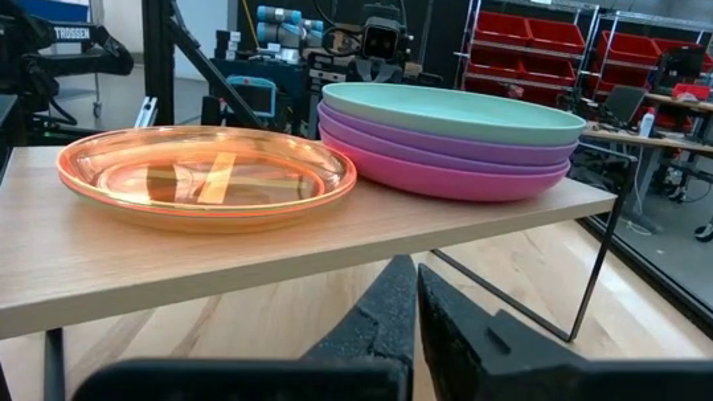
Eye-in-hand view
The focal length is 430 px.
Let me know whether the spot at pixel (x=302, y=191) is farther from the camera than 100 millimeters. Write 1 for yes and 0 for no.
1
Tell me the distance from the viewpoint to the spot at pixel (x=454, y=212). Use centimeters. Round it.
26 centimeters
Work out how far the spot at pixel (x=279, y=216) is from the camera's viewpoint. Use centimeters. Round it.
20 centimeters
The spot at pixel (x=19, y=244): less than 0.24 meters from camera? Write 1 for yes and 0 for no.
1
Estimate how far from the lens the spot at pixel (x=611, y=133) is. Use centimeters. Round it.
296 centimeters
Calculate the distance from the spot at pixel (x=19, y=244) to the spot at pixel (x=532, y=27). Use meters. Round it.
4.10 meters
